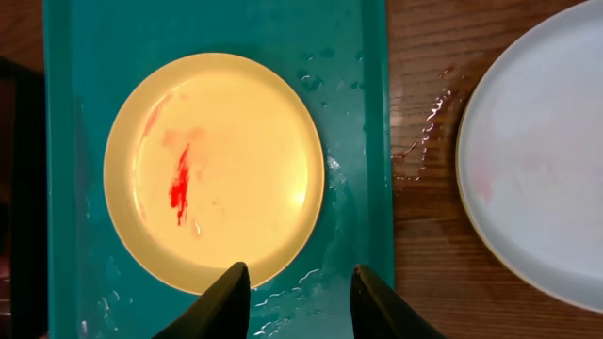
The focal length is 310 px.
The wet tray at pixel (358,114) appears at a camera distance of 8.9 in.
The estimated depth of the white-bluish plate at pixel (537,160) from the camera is 7.8 in.
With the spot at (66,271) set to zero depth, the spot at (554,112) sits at -3.2 in.
